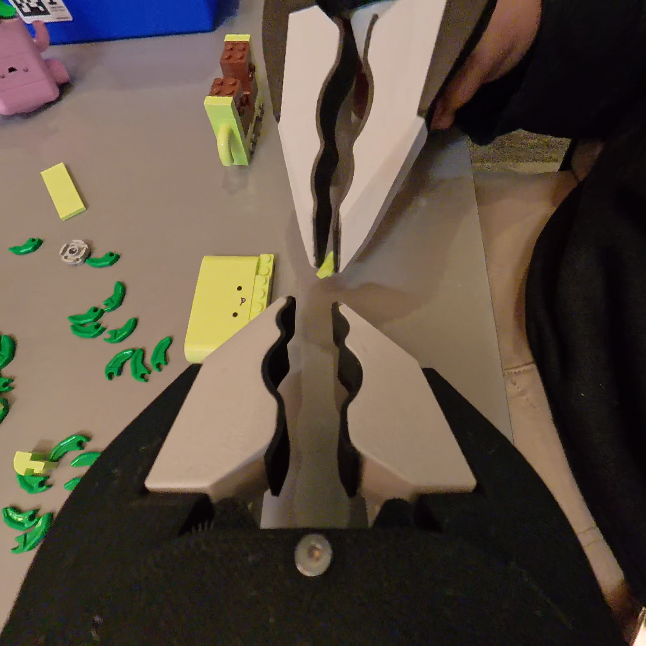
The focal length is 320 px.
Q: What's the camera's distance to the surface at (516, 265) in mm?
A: 193 mm
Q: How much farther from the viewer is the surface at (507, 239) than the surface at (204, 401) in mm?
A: 119 mm
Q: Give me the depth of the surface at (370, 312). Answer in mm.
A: 176 mm
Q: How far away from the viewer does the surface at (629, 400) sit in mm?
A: 134 mm
